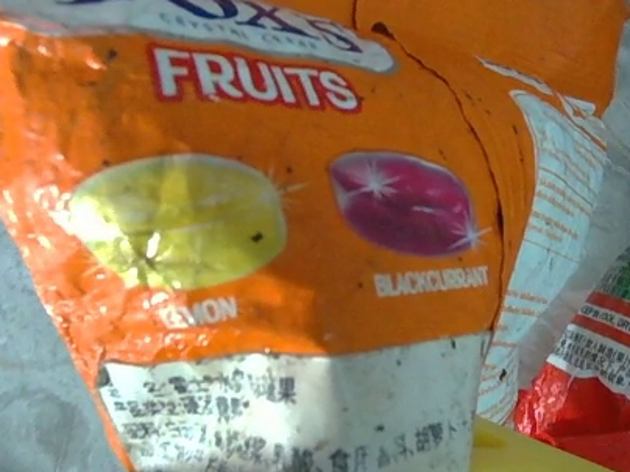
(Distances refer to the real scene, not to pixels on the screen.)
Distance, the spot at 300,248 to the spot at 541,377? -> 14.4 cm
distance camera the spot at 336,270 -> 5.3 cm
What's farther from the viewpoint: the spot at 541,377 or the spot at 148,239? -> The spot at 541,377
